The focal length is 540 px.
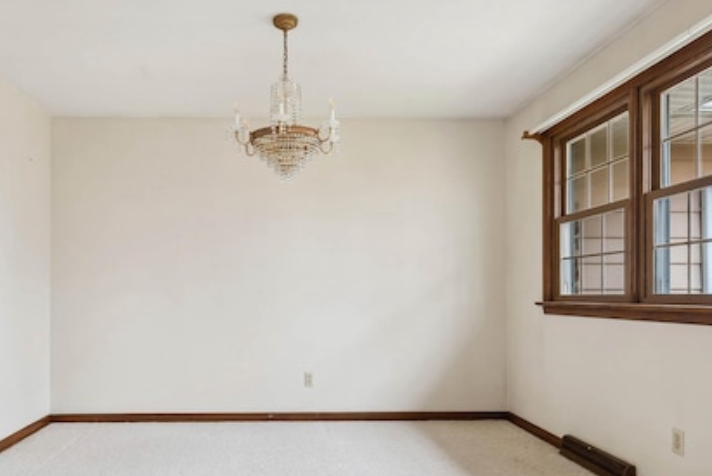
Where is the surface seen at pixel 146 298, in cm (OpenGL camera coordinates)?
(-176, -51, -433)

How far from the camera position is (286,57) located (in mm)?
3252

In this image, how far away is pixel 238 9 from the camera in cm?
280

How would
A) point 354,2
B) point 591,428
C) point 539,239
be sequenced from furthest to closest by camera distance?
point 539,239 → point 591,428 → point 354,2

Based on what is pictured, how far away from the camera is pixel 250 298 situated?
175 inches

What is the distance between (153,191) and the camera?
14.5 feet

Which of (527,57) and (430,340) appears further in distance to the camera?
(430,340)

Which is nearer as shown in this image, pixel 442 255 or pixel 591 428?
pixel 591 428

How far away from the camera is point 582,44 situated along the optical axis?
3.47m

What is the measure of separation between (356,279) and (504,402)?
5.38ft

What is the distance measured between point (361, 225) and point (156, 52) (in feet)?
6.92

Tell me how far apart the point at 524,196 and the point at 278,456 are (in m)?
2.76

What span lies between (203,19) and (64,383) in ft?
10.2

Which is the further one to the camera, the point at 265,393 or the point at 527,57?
the point at 265,393

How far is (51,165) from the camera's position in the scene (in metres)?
4.32

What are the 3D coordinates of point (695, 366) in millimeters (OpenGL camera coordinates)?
(1574, -613, -2698)

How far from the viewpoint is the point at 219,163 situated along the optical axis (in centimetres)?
450

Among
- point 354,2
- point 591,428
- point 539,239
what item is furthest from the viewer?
point 539,239

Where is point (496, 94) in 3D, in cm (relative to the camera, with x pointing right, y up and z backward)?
(101, 105, -427)

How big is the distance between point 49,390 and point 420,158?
144 inches

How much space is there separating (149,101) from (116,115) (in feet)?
1.68

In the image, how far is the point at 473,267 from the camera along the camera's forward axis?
473 cm

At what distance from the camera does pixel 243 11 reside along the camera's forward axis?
2824mm
